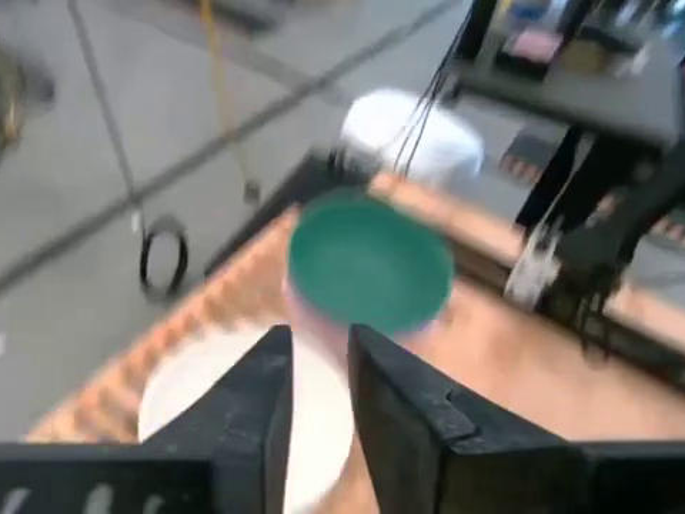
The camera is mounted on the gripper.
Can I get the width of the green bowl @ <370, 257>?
About 145 mm.
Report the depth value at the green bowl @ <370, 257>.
About 458 mm.
